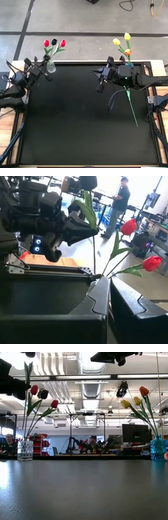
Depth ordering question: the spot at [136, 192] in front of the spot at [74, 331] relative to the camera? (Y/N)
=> N.
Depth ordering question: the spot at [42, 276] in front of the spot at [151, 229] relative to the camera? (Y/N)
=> Y.
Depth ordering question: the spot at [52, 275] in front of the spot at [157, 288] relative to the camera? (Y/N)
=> Y.
